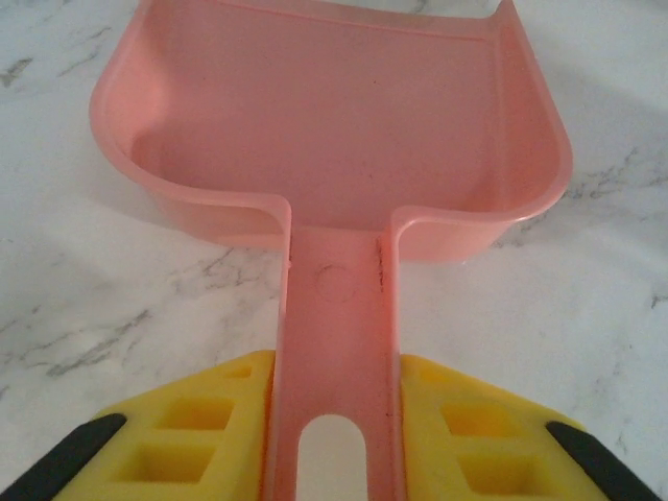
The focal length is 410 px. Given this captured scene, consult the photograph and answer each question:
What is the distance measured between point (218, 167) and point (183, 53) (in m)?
0.050

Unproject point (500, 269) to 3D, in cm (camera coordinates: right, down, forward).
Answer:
(5.6, 0.7, 13.7)

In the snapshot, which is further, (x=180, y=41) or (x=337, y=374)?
(x=180, y=41)

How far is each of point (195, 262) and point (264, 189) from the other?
0.105 ft

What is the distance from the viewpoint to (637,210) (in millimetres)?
153

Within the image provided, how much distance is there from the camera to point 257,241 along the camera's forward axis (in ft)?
0.377

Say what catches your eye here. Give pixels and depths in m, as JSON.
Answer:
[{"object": "pink dustpan", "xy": [324, 125], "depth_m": 0.146}]

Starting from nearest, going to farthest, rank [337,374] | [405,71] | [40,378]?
[337,374]
[40,378]
[405,71]

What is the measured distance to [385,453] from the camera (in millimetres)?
76

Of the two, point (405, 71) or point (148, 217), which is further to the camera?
point (405, 71)

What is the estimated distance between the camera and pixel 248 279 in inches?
4.96

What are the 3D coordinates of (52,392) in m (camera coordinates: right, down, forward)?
(-0.075, 0.039, 0.108)

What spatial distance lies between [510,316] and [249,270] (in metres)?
0.084

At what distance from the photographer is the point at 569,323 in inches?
5.20

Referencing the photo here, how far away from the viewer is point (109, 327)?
116 millimetres

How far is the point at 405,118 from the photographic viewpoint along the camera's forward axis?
0.151 m

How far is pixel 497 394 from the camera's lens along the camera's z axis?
0.244ft

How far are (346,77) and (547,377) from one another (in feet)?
0.408
